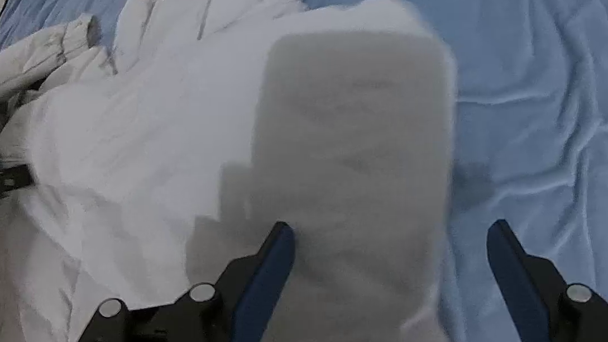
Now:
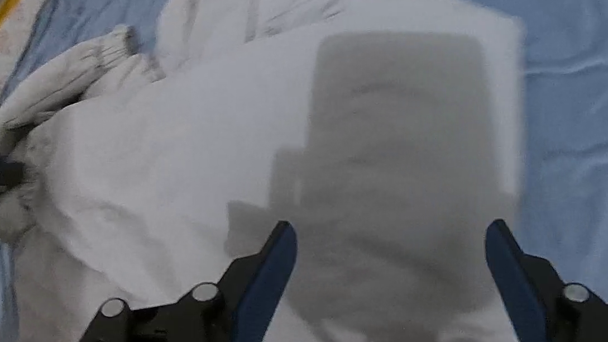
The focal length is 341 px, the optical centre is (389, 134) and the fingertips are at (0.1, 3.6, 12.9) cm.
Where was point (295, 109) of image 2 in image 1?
[244, 119]
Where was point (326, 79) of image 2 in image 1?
[272, 92]
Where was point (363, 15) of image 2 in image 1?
[308, 28]
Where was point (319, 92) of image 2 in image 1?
[265, 105]
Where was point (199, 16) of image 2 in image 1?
[154, 18]
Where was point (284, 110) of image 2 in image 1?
[234, 118]
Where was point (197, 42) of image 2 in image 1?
[150, 44]
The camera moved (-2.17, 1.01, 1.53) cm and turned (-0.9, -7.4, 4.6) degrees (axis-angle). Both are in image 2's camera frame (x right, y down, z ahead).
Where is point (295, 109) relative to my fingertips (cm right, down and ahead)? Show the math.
Same point in image 1: (244, 119)
Lens distortion: too large to triangulate
Depth ≈ 18.4 cm
Right of the camera = (x − centre x) × depth / focal length = (295 − 389) × 18.4 / 341 = -5.1 cm
Down from the camera = (y − centre y) × depth / focal length = (109 − 134) × 18.4 / 341 = -1.3 cm
Offset = (right, down, depth) − fingertips = (-5.1, -1.3, 18.4) − (0.1, 3.6, 12.9) = (-5.2, -4.9, 5.5) cm
Would the fingertips close on that exact spot? no
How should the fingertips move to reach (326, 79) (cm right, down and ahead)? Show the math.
Same point in image 1: (272, 92)
Lens distortion: too large to triangulate
Depth ≈ 18.8 cm
Right of the camera = (x − centre x) × depth / focal length = (326 − 389) × 18.8 / 341 = -3.5 cm
Down from the camera = (y − centre y) × depth / focal length = (79 − 134) × 18.8 / 341 = -3.0 cm
Offset = (right, down, depth) − fingertips = (-3.5, -3.0, 18.8) − (0.1, 3.6, 12.9) = (-3.6, -6.6, 5.9) cm
Would the fingertips close on that exact spot? no
